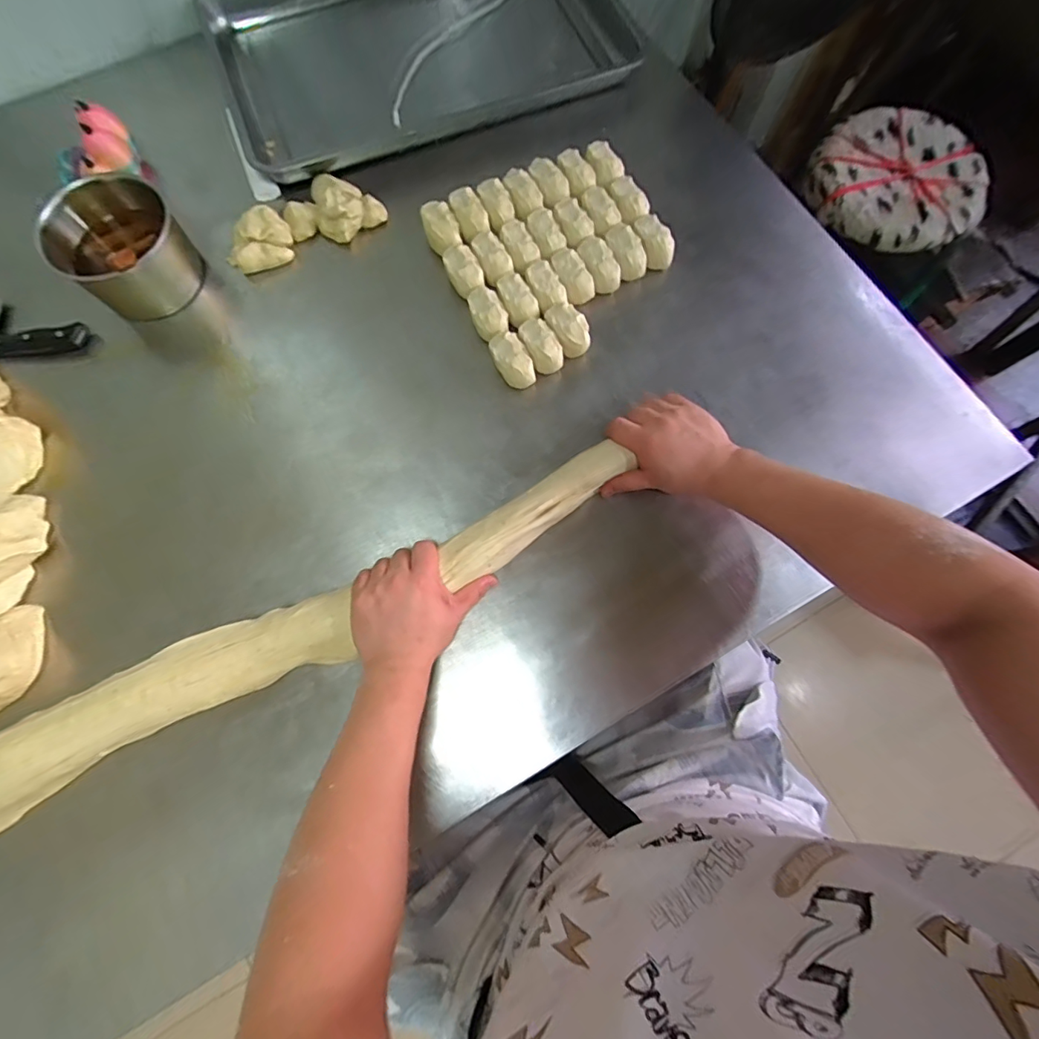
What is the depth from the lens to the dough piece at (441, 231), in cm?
65.2
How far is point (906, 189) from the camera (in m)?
0.812
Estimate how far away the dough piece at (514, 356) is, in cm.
60.6
